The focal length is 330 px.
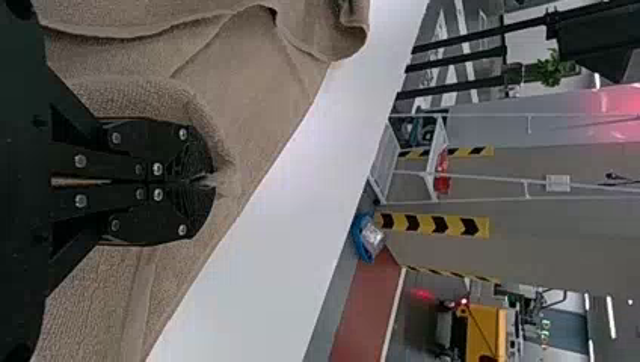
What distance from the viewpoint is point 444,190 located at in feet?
7.02

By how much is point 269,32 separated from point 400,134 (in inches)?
101.24

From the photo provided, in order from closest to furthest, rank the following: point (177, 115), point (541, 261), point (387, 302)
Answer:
point (177, 115) < point (541, 261) < point (387, 302)

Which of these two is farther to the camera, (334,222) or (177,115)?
(334,222)

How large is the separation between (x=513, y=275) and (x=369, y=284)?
1.05m

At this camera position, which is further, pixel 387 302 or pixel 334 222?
pixel 387 302

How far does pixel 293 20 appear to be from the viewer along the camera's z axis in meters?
0.40

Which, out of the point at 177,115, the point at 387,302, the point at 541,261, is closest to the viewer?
the point at 177,115

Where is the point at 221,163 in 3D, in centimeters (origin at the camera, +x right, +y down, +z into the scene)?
(-9.3, -1.4, 29.3)

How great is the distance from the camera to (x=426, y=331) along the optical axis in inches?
147.76

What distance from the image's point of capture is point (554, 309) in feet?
38.44

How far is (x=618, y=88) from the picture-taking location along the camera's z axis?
87.36 inches

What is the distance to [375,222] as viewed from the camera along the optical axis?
8.092 ft

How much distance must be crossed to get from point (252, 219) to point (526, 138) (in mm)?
2469

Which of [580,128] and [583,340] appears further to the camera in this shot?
[583,340]

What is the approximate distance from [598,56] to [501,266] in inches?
55.93

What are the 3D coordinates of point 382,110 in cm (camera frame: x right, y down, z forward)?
(11.3, -13.5, 64.5)

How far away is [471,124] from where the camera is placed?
2.49 metres

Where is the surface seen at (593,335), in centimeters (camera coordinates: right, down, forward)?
(840.9, 488.4, 1016.8)

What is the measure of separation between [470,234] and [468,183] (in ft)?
1.25

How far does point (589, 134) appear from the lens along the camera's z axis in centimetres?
209.6

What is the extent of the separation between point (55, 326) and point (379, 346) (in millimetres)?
2817

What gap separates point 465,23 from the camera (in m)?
6.49
